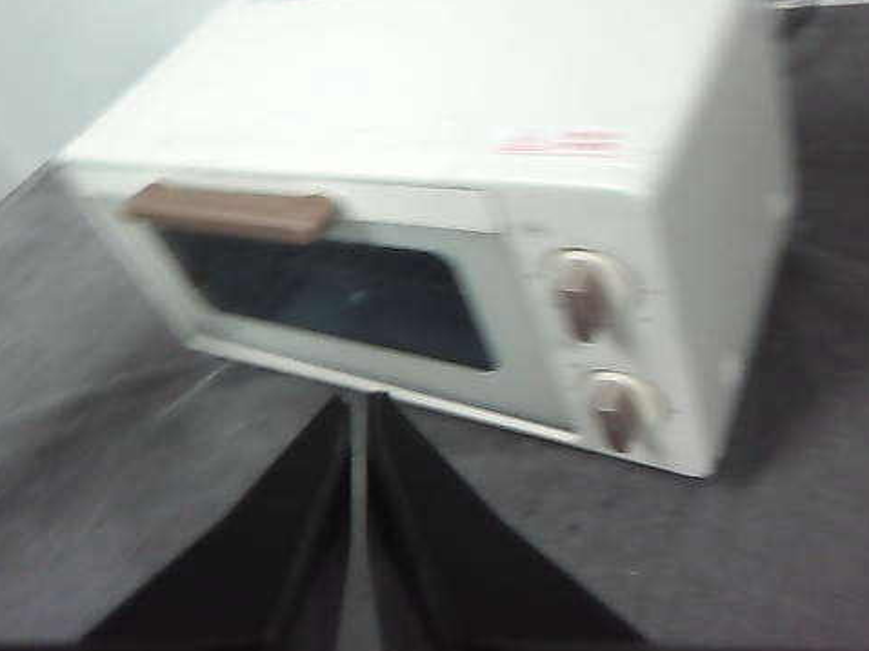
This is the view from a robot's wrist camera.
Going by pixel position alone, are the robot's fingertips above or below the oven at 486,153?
The robot's fingertips appear below the oven at 486,153 in the 2D image.
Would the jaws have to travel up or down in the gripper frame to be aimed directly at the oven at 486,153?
Shift down.
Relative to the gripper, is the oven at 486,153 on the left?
no
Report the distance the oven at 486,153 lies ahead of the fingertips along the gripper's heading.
Around 21.9 cm to go.
